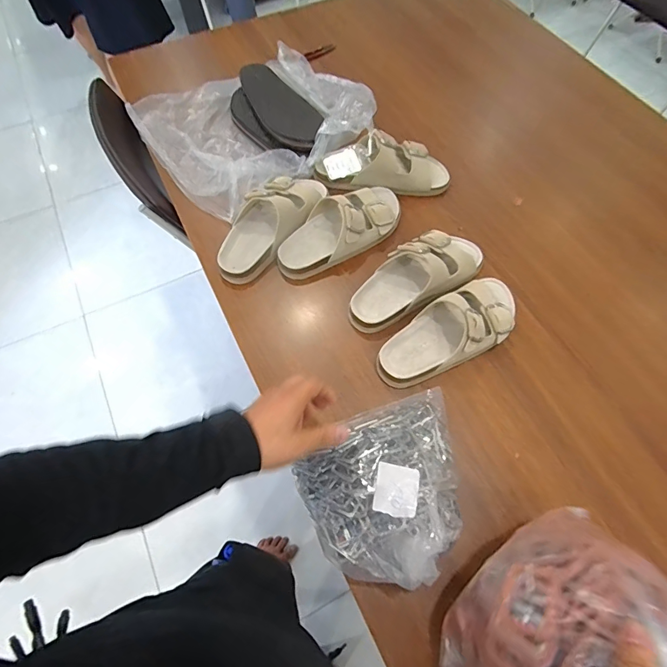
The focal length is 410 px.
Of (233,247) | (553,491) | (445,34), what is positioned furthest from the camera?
(445,34)

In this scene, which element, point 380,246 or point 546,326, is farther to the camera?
point 380,246

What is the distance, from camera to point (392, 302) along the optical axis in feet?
2.029

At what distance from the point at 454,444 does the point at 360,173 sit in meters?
0.490

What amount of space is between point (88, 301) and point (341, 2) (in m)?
1.255

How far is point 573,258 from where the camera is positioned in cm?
68.9

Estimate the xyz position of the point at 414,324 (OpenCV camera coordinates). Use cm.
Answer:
(11.8, -1.3, 59.6)

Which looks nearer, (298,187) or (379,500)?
(379,500)

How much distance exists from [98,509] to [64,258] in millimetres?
1598

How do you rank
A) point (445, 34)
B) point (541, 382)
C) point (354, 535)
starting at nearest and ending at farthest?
point (354, 535), point (541, 382), point (445, 34)

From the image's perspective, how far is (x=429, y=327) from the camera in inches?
23.72

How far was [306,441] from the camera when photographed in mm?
414

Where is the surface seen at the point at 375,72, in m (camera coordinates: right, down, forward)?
(0.091, -0.569, 0.886)

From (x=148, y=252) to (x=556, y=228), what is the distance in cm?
137.7

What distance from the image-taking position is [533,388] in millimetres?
579

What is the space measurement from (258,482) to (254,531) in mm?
128

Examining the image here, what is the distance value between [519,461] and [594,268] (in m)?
0.367

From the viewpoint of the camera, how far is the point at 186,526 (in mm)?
1111

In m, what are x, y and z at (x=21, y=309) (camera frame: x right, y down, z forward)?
(-1.085, -0.082, 1.416)

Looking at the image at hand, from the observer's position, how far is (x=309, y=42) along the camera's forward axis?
96.5cm

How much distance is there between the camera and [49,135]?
70.69 inches

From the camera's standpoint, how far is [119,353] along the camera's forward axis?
1300mm

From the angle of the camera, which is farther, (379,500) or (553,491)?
(553,491)
